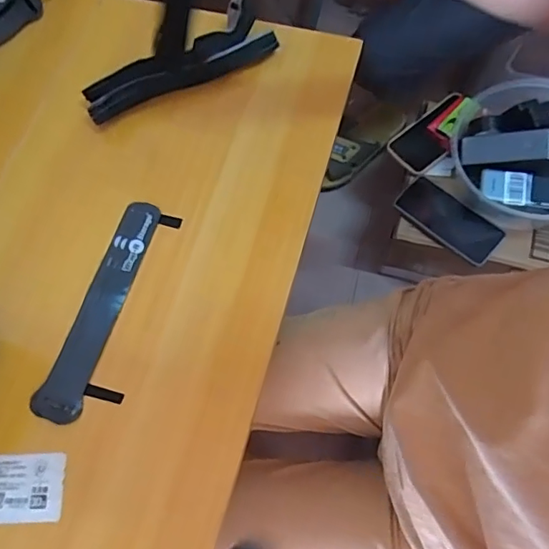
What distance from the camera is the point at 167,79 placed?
492mm

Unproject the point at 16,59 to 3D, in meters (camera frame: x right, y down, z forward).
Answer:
(-0.282, -0.236, 0.544)

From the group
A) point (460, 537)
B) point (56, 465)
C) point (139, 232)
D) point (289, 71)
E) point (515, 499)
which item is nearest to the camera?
point (515, 499)

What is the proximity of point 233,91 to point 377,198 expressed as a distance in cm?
53.4

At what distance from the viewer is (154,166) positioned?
19.44 inches

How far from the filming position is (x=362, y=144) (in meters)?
0.994

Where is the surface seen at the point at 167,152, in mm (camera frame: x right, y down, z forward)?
(-105, -120, 495)

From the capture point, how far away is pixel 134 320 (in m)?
0.428

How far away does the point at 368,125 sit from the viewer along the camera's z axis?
1.032 m

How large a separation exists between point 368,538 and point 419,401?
0.512 feet

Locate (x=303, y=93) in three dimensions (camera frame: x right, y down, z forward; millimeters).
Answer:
(29, -184, 511)

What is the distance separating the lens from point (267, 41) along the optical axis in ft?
1.672

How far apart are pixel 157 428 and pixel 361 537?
0.205 m

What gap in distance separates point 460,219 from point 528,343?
21.85 inches

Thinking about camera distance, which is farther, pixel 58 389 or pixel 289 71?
pixel 289 71

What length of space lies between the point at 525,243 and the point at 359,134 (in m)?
0.409

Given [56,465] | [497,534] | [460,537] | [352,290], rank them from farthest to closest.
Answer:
[352,290]
[56,465]
[460,537]
[497,534]

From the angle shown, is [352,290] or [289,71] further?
[352,290]

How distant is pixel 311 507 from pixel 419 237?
47.2 cm

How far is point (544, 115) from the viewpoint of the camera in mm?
752

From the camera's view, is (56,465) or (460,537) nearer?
(460,537)

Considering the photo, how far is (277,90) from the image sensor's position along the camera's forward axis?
0.508 m

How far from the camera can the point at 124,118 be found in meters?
0.494
